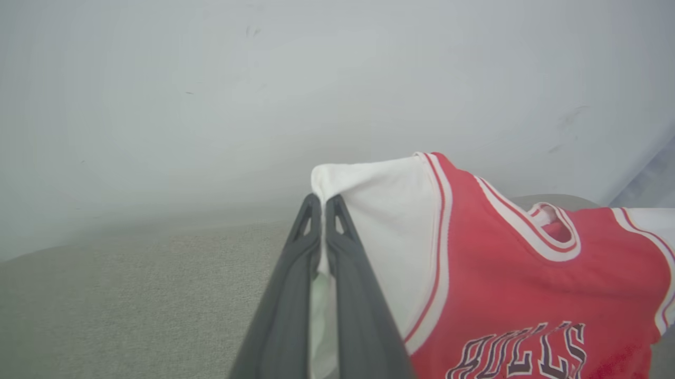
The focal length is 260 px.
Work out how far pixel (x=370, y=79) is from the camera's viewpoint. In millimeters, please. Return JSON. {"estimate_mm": 442}
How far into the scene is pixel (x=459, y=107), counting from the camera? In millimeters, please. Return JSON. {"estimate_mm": 503}
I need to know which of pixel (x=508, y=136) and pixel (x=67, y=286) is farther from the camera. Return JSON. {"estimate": "pixel (x=508, y=136)"}
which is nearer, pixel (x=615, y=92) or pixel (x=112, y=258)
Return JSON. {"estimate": "pixel (x=112, y=258)"}
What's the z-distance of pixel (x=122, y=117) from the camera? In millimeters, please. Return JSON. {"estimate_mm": 410}
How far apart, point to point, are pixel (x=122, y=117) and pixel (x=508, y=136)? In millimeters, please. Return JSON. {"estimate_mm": 753}
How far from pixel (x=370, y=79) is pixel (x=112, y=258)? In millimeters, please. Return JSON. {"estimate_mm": 472}
